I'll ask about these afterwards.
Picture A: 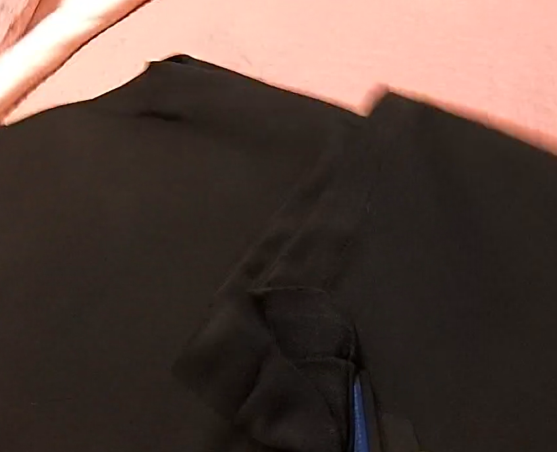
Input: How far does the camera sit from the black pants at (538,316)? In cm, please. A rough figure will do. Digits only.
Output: 13
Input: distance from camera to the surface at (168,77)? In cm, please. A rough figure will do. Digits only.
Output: 25
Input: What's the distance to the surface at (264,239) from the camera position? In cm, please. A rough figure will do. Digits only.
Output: 16
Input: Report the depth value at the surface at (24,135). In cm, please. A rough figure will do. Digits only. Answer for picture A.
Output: 30
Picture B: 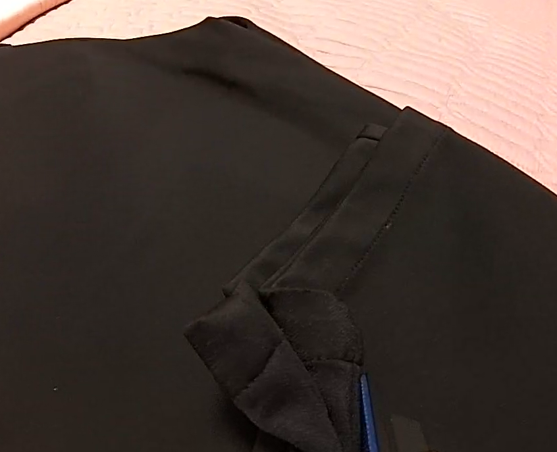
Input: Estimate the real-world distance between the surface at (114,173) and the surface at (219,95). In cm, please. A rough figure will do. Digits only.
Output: 7
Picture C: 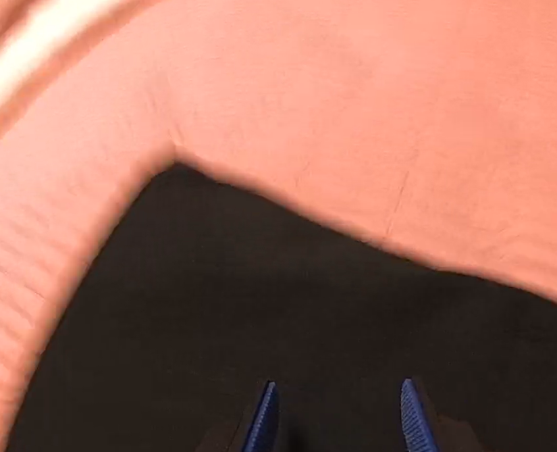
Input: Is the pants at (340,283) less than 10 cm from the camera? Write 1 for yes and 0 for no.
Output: 0
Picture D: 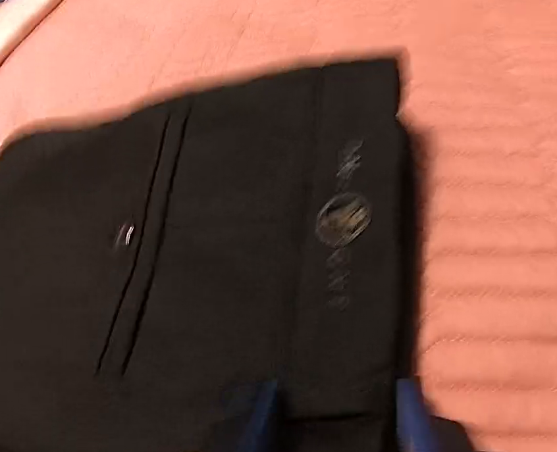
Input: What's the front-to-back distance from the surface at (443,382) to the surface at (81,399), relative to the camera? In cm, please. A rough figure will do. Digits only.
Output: 3
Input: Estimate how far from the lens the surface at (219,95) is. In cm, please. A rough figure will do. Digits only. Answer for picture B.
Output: 22
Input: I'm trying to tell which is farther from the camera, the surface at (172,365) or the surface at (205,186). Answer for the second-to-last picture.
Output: surface at (205,186)
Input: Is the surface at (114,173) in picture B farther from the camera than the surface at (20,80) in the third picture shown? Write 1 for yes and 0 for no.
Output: 0
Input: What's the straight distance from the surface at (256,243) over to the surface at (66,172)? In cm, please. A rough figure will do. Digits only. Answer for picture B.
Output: 11
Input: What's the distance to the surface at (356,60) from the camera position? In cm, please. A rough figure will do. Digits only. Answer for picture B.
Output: 27
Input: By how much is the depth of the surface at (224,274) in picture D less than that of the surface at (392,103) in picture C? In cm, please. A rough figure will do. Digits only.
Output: 12
